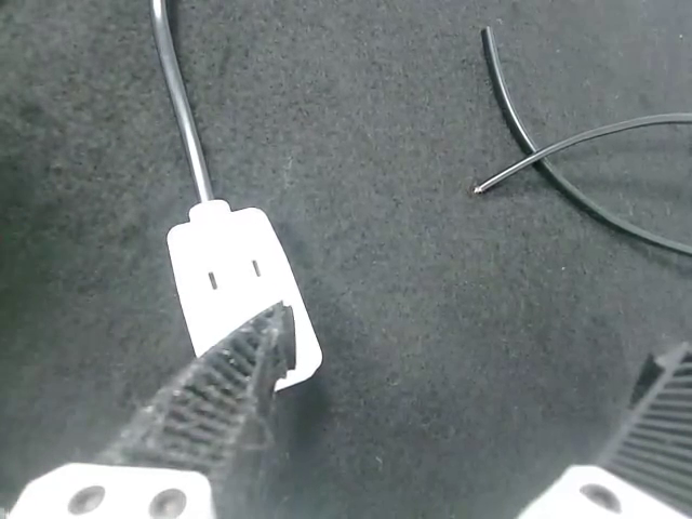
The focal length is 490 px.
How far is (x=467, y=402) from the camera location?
154mm

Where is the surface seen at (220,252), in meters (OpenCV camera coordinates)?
(-0.031, 0.000, 0.129)

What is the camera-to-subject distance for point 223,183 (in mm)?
156

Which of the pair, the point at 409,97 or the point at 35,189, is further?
the point at 409,97

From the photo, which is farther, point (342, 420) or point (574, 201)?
point (574, 201)

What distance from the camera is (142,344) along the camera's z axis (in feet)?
0.451

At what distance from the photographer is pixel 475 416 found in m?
0.154

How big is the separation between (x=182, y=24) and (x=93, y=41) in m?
0.029

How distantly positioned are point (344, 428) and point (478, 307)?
0.060 meters

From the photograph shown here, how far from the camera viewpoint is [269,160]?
16.2 cm

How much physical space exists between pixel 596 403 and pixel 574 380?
1.0 cm

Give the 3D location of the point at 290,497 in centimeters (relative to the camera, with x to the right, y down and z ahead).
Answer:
(-1.3, 6.7, 13.5)

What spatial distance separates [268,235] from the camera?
0.134 metres

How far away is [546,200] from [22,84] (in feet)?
0.591

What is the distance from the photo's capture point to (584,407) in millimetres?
164

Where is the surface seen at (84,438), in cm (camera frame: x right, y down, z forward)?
(-6.6, 4.8, 12.8)

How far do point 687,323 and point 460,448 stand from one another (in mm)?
105

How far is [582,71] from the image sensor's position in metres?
0.206

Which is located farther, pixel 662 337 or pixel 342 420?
pixel 662 337

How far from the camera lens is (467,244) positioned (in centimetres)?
17.1
